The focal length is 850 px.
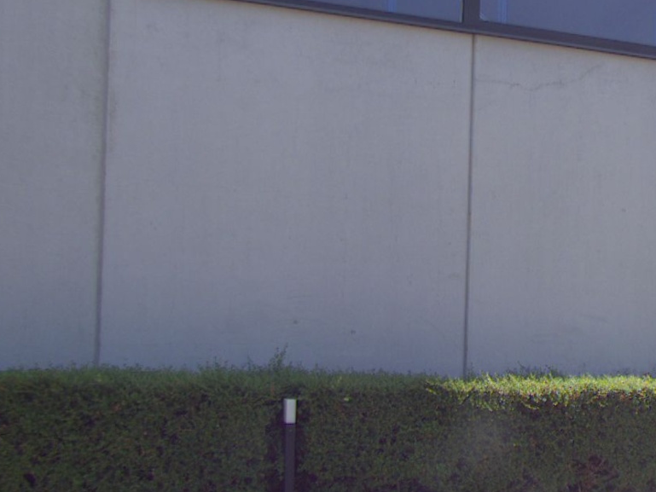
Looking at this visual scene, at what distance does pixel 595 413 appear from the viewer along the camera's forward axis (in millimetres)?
5932

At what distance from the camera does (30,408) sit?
5401mm

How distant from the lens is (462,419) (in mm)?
5794

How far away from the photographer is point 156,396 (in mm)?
5499

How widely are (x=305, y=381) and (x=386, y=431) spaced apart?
63cm

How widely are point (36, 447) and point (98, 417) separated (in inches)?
15.1

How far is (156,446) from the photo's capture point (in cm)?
548

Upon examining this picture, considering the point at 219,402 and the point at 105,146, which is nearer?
the point at 219,402

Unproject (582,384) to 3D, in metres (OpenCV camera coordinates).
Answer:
(1.86, 0.97, 5.97)

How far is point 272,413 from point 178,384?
0.96m

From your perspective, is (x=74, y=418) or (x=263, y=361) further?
(x=263, y=361)

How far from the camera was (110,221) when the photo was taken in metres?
6.77

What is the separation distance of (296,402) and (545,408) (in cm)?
179

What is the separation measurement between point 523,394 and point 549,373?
1.71ft

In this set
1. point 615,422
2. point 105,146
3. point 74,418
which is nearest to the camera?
point 74,418

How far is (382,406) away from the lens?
224 inches

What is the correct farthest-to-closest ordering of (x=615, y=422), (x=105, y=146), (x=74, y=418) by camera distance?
(x=105, y=146), (x=615, y=422), (x=74, y=418)

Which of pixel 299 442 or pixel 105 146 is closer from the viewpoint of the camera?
pixel 299 442

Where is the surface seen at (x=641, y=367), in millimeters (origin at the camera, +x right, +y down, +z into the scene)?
(2828, 1048, 7305)

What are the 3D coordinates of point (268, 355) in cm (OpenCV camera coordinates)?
(-46, 84, 686)

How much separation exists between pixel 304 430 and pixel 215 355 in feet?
4.15

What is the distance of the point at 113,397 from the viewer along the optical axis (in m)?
5.49

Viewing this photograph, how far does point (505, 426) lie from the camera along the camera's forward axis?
580 cm
